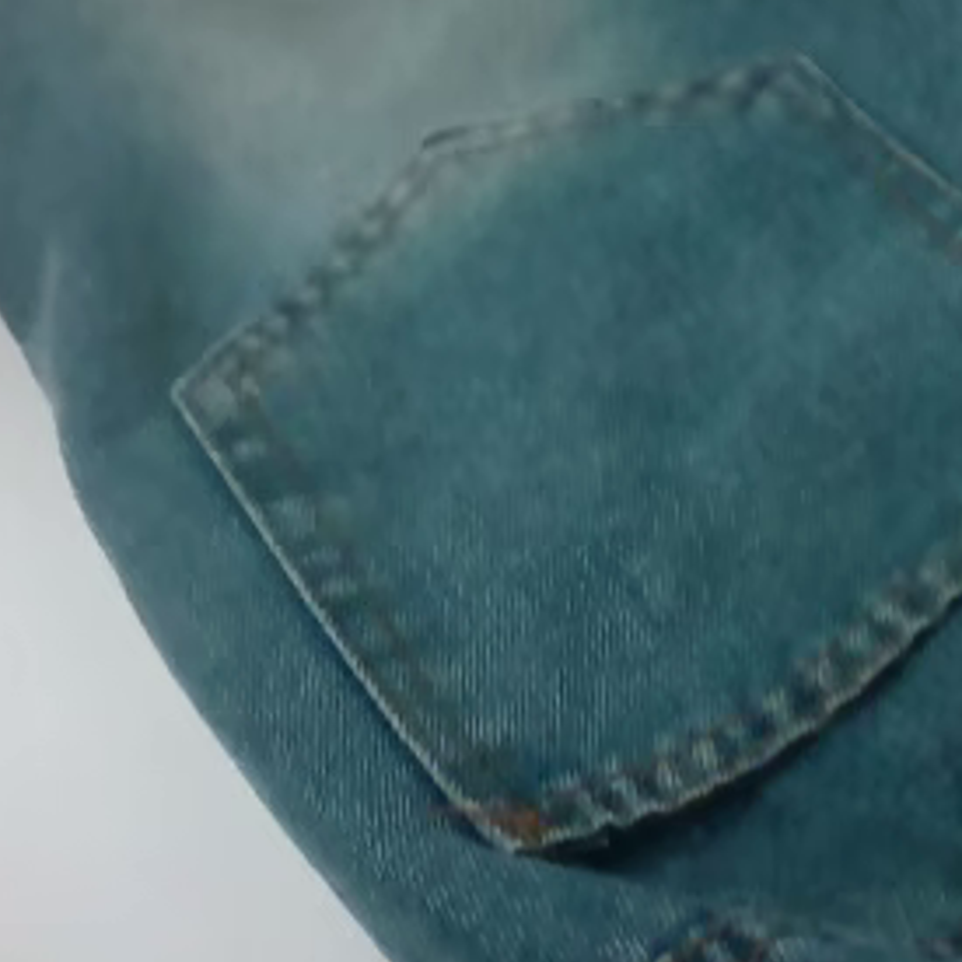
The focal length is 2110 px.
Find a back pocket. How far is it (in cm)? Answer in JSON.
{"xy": [669, 397], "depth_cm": 32.0}
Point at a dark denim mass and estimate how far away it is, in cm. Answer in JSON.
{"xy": [918, 407], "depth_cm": 30.5}
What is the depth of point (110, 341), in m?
0.356
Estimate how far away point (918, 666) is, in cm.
28.0
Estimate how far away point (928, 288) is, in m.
0.319
